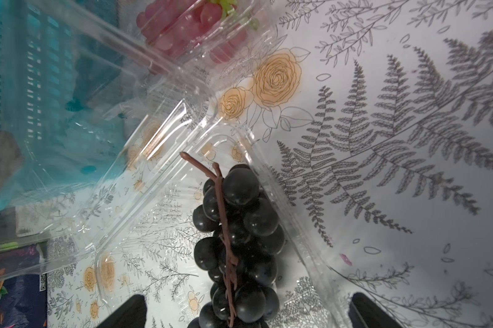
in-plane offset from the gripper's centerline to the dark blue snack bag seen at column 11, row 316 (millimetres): left: 363 and down: 223
